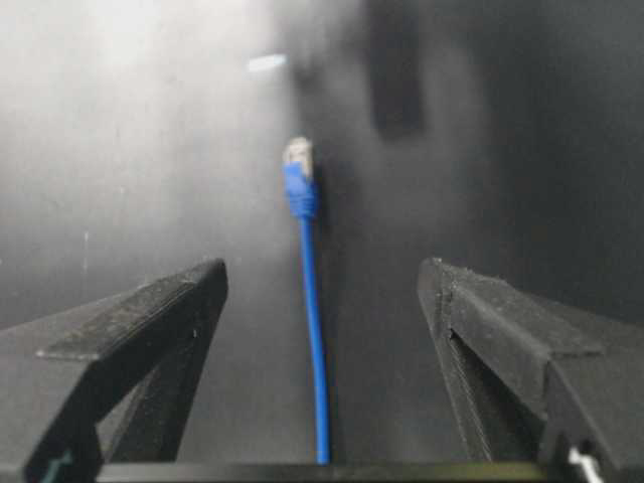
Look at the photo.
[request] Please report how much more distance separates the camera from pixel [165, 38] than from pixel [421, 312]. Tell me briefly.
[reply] Roughly 5.8 centimeters farther from the camera.
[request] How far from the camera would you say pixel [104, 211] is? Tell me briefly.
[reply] Approximately 30.8 centimeters.
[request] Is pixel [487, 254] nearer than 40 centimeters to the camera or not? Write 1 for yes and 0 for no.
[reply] 1
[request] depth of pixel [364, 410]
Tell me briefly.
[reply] I'd say 26.6 centimeters.
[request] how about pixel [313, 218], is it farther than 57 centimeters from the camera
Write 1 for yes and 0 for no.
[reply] 0
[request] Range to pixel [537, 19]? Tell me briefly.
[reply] 30.2 centimeters.
